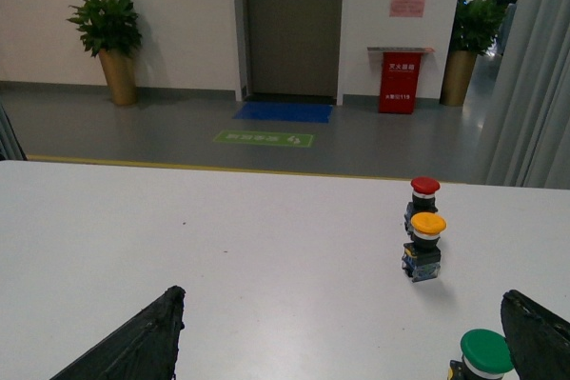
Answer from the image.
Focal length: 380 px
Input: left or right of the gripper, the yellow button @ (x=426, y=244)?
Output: right
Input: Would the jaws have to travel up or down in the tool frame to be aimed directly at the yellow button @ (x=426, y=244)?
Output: down
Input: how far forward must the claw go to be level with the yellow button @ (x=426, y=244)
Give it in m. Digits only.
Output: 0.263
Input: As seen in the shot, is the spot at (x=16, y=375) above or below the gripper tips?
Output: Below.
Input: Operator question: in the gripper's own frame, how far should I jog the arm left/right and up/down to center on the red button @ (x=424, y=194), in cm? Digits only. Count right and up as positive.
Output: [14.5, -15.1]
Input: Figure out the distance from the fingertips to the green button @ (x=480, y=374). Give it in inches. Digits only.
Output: 7.7
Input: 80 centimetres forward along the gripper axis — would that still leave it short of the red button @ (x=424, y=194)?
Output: No.
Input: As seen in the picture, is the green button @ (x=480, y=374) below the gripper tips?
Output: Yes.
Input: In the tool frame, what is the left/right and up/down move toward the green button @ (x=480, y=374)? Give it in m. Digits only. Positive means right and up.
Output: [0.105, -0.141]
